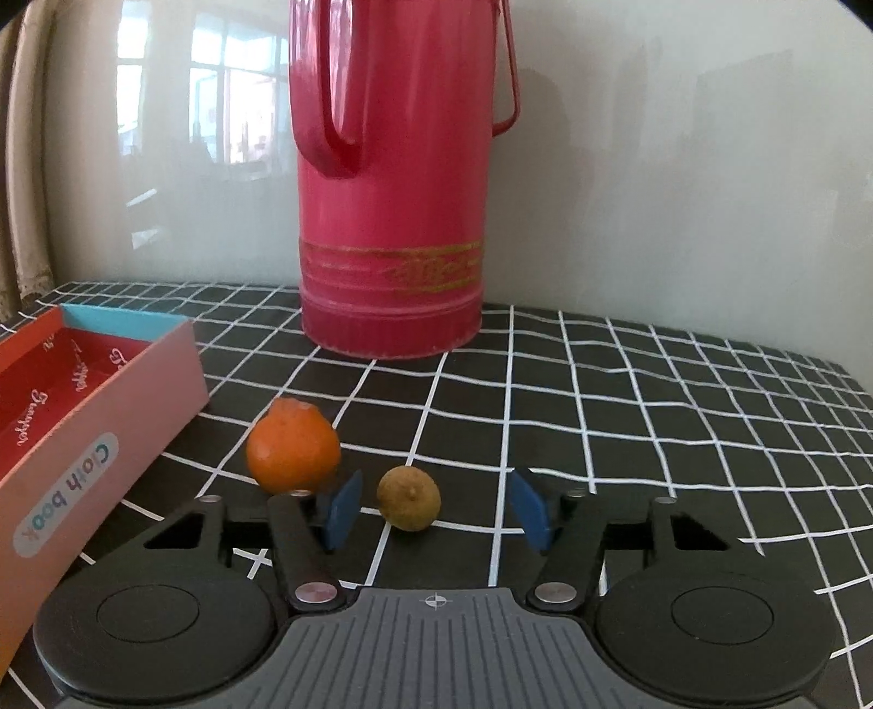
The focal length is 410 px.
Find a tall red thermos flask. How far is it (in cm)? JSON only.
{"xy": [392, 82], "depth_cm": 19.4}
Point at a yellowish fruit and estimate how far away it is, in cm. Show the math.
Location: (407, 493)
Opposite edges: (384, 475), (432, 522)
Span in pixels = sqrt((432 - 384)^2 + (522 - 475)^2) = 67 px
Actual span ≈ 2.7 cm
Distance from the camera = focal length * actual span / span in pixels = 410 * 2.7 / 67 = 16.5 cm
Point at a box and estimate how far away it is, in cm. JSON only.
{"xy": [135, 365], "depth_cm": 16.0}
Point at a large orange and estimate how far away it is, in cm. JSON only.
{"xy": [292, 449], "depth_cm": 16.0}
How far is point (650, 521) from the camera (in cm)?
7.5
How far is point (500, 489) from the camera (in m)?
0.188
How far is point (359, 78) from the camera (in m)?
0.187
